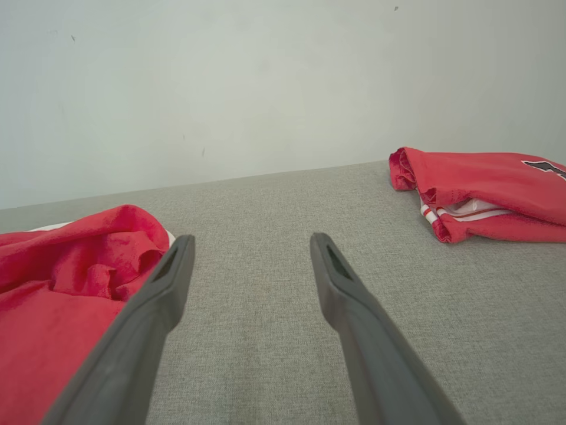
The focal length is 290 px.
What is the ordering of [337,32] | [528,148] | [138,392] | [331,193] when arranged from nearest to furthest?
[138,392]
[331,193]
[337,32]
[528,148]

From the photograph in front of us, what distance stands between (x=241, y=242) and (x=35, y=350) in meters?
0.172

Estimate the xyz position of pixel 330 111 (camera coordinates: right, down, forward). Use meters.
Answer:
(0.090, -0.193, 0.560)

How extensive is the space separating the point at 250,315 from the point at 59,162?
63.7cm

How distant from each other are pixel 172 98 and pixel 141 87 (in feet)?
0.199

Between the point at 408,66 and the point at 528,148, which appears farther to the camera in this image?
the point at 528,148

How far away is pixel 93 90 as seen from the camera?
526 mm

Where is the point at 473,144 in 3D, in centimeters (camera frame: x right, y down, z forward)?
(38.1, -13.5, 59.9)

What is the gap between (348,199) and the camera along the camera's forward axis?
0.338m

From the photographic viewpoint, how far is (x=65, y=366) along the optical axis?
0.157m

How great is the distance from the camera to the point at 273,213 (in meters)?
0.325

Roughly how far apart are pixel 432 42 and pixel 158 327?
0.613 metres

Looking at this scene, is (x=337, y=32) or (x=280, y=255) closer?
(x=280, y=255)

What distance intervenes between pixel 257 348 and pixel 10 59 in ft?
2.305

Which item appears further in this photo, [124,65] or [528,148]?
[528,148]

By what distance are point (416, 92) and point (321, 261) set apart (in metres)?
0.560

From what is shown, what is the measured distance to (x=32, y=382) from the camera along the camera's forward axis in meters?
0.149

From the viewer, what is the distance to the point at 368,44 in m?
0.506

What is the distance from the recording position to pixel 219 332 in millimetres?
201

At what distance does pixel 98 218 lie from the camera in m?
0.247

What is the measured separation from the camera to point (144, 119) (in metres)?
0.557

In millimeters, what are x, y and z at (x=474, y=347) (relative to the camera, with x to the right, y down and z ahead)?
(117, 82, 182)

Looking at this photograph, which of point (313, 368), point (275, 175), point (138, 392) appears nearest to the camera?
point (138, 392)
